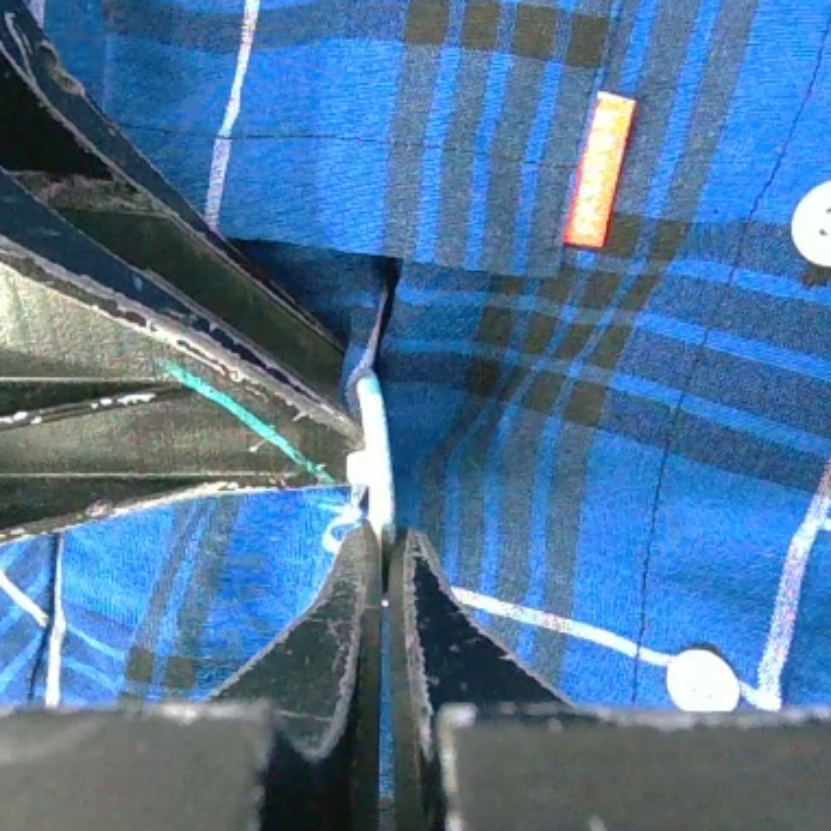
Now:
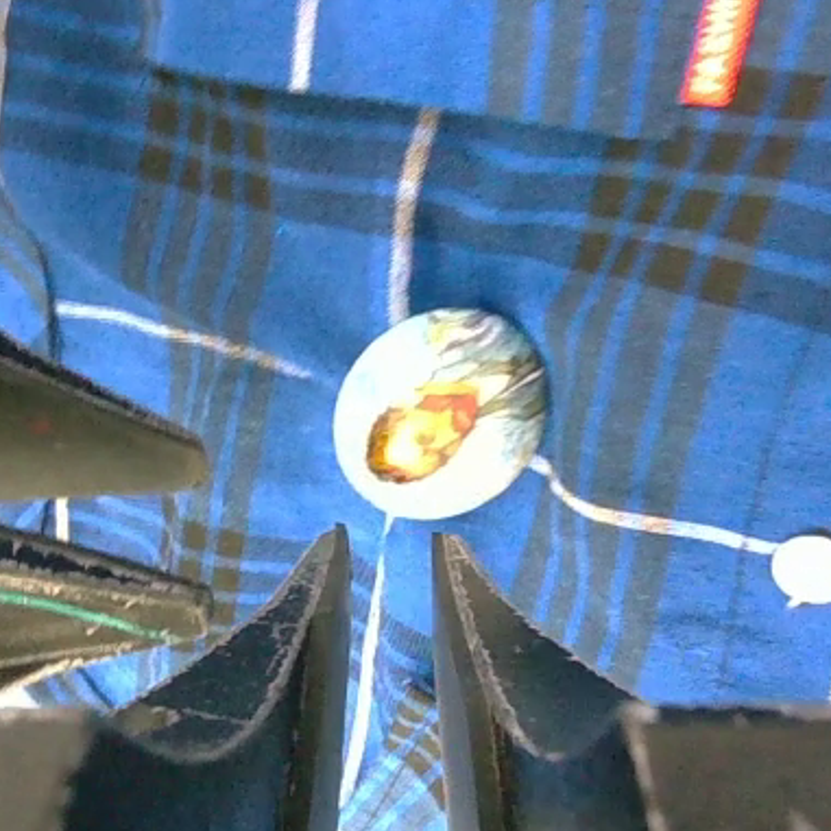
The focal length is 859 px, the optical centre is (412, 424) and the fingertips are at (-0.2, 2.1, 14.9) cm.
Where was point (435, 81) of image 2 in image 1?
[330, 223]
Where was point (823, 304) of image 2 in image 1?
[672, 425]
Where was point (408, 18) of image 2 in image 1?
[306, 165]
